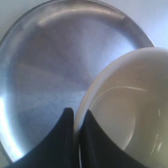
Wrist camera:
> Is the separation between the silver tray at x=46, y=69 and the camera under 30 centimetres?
yes
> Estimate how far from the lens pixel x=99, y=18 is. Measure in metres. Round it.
Close to 0.23 metres.
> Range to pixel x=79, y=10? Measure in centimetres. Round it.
The depth is 22 centimetres.
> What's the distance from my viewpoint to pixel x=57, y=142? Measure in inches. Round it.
Its depth is about 3 inches.
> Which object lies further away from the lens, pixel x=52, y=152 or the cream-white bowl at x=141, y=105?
The cream-white bowl at x=141, y=105 lies farther out.
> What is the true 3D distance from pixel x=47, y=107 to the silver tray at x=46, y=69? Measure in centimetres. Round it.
The distance is about 4 centimetres.
